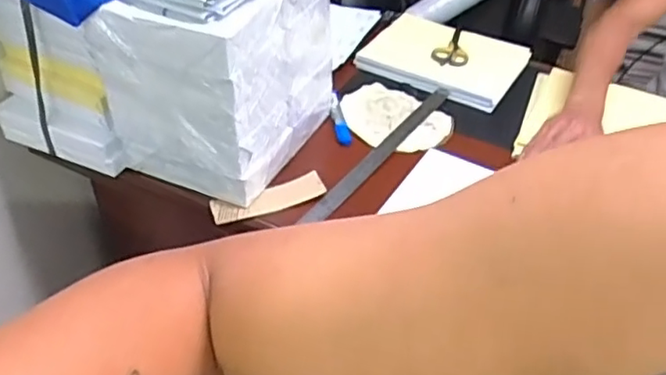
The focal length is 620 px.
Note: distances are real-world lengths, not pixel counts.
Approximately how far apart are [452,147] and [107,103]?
53.4 centimetres

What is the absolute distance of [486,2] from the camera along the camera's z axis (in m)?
1.857

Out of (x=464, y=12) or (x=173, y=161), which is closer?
(x=173, y=161)

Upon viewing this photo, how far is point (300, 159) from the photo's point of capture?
0.961 meters

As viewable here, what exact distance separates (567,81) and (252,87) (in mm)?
621

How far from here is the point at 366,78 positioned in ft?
3.811

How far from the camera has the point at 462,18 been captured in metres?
1.944

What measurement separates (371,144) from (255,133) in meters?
0.250

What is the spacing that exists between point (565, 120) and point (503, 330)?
78.5 centimetres

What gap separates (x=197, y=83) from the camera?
76.3 cm

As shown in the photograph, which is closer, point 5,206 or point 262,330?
point 262,330

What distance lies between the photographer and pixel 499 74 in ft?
3.903

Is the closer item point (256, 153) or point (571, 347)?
point (571, 347)

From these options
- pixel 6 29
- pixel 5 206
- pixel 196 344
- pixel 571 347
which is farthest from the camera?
pixel 5 206

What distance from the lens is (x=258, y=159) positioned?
0.850 metres

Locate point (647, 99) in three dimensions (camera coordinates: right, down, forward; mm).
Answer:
(559, -156, 1097)

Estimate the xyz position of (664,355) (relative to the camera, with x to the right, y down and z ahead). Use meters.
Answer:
(0.076, 0.039, 0.141)

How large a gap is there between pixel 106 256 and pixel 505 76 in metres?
0.862

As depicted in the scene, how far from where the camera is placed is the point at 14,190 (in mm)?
1093

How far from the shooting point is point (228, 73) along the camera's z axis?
0.744 m

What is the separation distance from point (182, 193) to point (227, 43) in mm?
286

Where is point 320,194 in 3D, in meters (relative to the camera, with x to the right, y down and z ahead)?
(-0.019, 0.010, 0.906)

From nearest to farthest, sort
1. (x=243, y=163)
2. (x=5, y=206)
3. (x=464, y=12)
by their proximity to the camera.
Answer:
(x=243, y=163), (x=5, y=206), (x=464, y=12)
